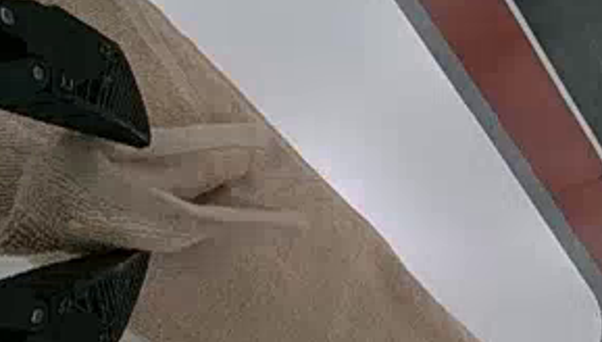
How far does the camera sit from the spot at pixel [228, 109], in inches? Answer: It's roughly 12.3in from the lens.
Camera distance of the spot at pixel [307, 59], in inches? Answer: Close to 15.5in.
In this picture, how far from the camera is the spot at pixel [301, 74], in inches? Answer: Roughly 15.2in from the viewpoint.
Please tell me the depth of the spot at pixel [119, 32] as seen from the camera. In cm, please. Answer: 27.5cm.
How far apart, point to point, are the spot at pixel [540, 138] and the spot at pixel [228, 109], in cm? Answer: 270.3cm
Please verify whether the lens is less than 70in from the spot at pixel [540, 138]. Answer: No.
